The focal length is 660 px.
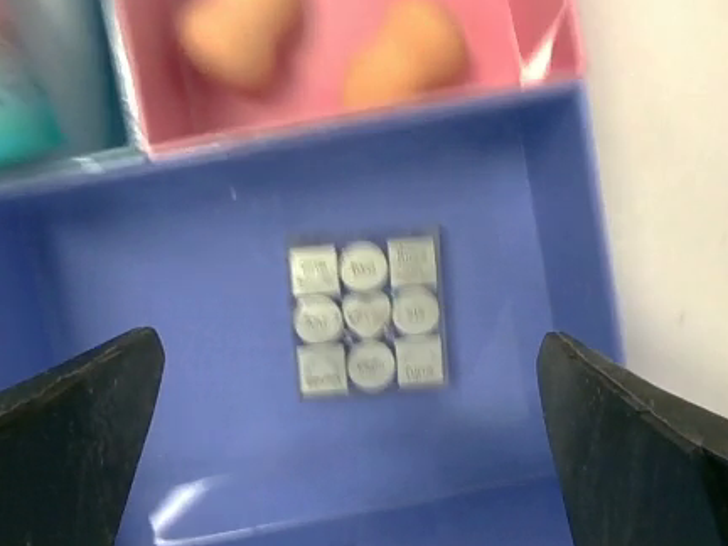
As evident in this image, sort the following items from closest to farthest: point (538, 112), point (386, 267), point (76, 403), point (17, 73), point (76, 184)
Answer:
point (76, 403) < point (17, 73) < point (76, 184) < point (538, 112) < point (386, 267)

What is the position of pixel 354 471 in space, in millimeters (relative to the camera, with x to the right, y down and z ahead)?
(-4, 88, 294)

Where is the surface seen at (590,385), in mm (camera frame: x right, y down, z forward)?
(39, 19, 114)

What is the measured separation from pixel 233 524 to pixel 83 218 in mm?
149

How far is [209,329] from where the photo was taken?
0.289 meters

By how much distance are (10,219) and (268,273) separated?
105 millimetres

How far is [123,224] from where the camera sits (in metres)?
0.284

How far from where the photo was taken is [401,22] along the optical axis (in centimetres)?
24.9

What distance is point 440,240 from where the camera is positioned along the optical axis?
28.7 centimetres

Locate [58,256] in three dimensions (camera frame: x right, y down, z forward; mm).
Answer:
(-131, -7, 284)

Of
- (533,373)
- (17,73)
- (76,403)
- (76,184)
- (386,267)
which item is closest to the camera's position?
(76,403)

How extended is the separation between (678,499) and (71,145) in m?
0.207

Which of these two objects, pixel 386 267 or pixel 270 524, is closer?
pixel 386 267

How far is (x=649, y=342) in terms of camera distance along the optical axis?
298 millimetres

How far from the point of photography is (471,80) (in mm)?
282

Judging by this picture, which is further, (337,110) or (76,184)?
(337,110)

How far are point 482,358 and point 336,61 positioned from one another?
143mm

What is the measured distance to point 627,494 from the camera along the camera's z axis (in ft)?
0.321

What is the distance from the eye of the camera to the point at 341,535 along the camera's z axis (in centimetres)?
27.9

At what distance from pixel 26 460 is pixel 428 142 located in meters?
0.219

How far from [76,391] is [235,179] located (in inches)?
7.16

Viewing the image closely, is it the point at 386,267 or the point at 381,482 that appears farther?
the point at 381,482

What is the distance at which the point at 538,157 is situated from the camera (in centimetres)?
26.8
